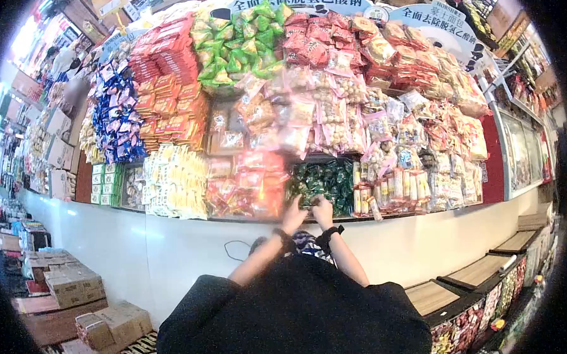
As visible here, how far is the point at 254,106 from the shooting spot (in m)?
0.63

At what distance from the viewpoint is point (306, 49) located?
1.714 feet

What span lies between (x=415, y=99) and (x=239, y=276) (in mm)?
829

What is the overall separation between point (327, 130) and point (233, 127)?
38.3 cm

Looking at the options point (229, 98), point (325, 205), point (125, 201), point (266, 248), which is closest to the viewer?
point (266, 248)

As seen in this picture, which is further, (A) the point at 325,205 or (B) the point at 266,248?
(A) the point at 325,205

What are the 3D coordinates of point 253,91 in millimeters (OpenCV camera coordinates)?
(-102, -291, 606)

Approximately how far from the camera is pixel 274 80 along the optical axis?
61.5cm

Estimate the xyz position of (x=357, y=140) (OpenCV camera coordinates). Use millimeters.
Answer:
(260, -125, 632)

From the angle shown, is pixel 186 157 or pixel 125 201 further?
pixel 125 201

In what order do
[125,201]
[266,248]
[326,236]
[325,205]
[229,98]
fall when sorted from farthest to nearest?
[125,201] > [229,98] > [325,205] > [326,236] > [266,248]

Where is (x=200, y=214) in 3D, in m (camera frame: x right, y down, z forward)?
(-0.327, 0.150, 0.708)

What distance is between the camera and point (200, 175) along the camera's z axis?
738 mm

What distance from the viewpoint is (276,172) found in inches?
25.94

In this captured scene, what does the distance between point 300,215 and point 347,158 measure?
30.1cm

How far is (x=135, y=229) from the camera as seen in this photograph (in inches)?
62.26

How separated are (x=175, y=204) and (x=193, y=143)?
0.786ft

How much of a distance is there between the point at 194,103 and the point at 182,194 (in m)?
0.34

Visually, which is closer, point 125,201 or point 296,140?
point 296,140

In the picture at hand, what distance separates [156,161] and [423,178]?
105.5cm

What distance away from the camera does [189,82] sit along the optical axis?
614mm

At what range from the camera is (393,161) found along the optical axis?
2.104 feet

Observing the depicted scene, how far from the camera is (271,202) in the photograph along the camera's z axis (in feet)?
2.18
